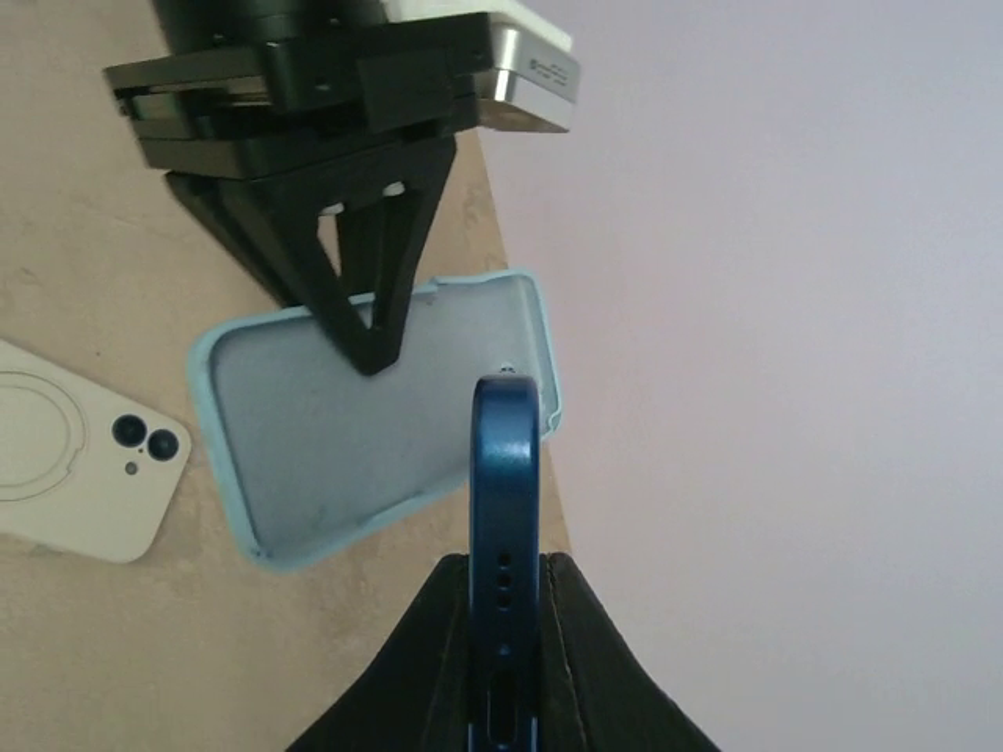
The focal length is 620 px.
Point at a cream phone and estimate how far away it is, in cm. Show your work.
Position in the image: (91, 462)
Endpoints: (32, 539), (100, 387)
Size in pixels = √((100 − 32)² + (539 − 387)²) = 167 px
Actual size ≈ 7.5 cm
Distance = focal length × actual size ÷ size in pixels = 620 × 7.5 ÷ 167 = 27.8 cm
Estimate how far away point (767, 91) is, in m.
0.486
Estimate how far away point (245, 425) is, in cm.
17.6
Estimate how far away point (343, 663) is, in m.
0.387
